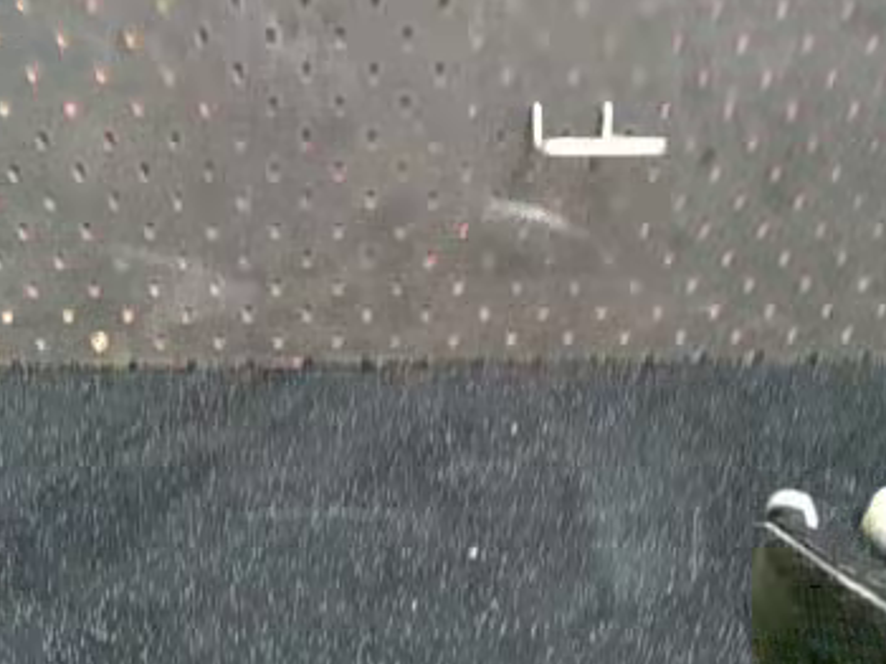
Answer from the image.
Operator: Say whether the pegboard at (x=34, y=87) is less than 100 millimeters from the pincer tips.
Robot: nope
